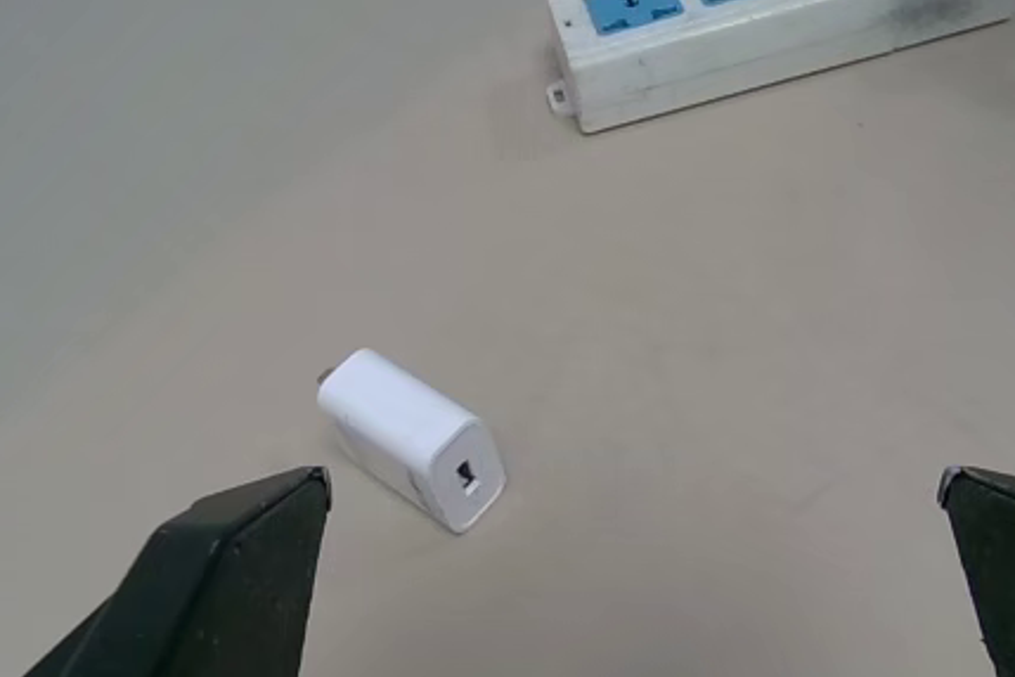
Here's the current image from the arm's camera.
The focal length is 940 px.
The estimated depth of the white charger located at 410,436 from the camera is 24.4 cm.
